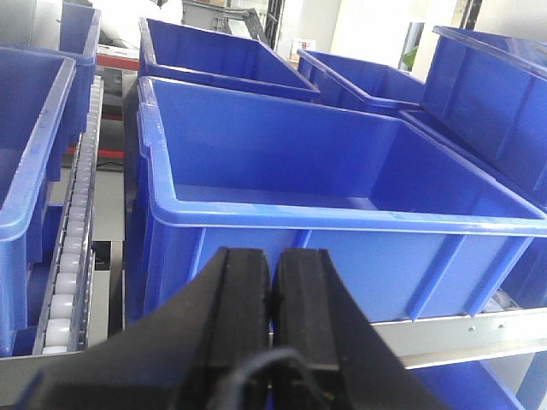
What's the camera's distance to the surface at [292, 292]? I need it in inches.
It's 3.7 inches away.

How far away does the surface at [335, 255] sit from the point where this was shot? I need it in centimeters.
Its depth is about 44.0 centimeters.

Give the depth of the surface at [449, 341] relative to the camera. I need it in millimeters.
Close to 593 millimeters.

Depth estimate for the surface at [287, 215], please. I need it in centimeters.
The depth is 38.0 centimeters.

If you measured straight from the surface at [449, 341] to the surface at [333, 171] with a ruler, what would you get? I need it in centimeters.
Approximately 32.9 centimeters.

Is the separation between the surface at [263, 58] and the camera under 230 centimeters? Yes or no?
Yes

